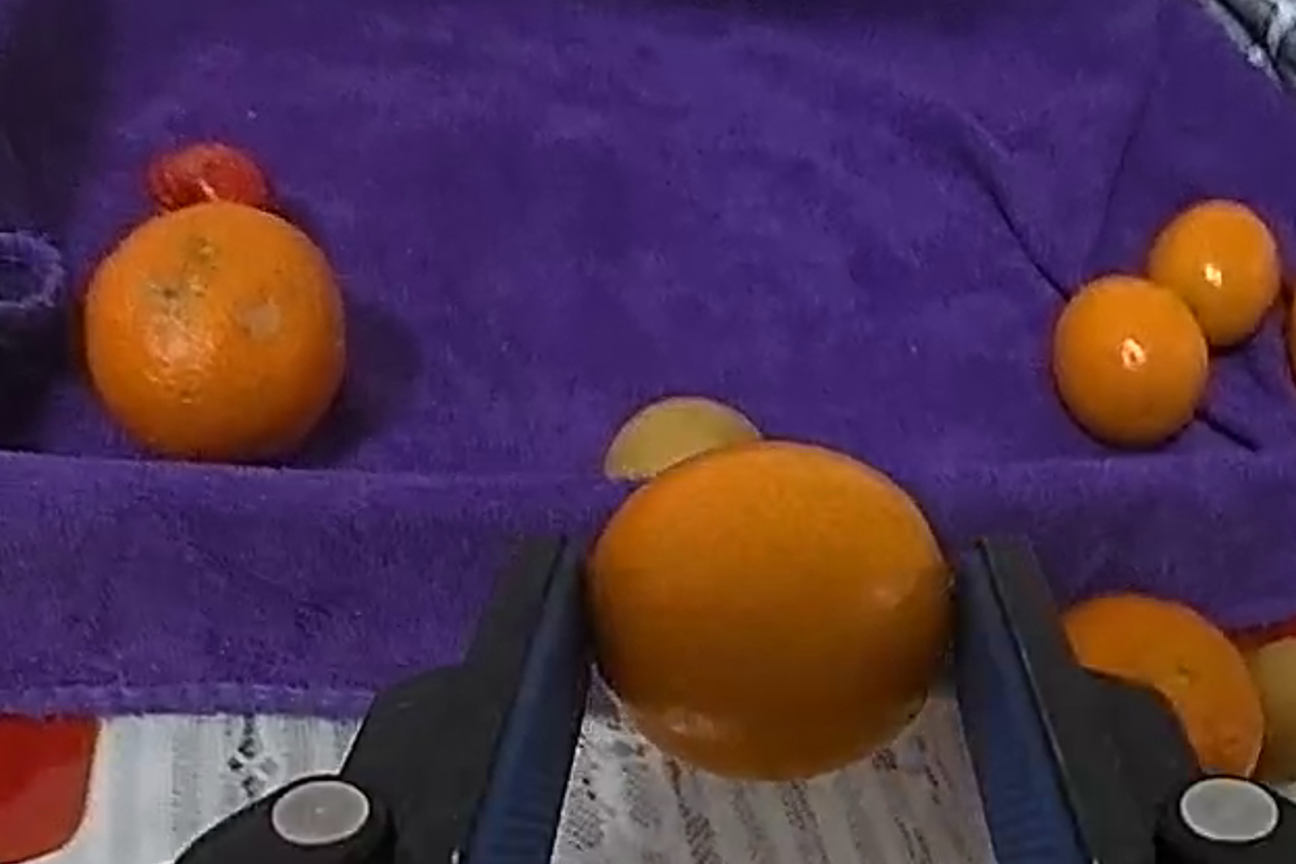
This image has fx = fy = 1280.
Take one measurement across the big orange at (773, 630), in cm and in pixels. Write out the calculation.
Physical size ≈ 3.2 cm
Edge pixels: (748, 443), (794, 778)
Size in pixels = √((794 - 748)² + (778 - 443)²) = 338 px
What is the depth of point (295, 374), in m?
0.177
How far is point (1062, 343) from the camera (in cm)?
24.7
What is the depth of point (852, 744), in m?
0.112
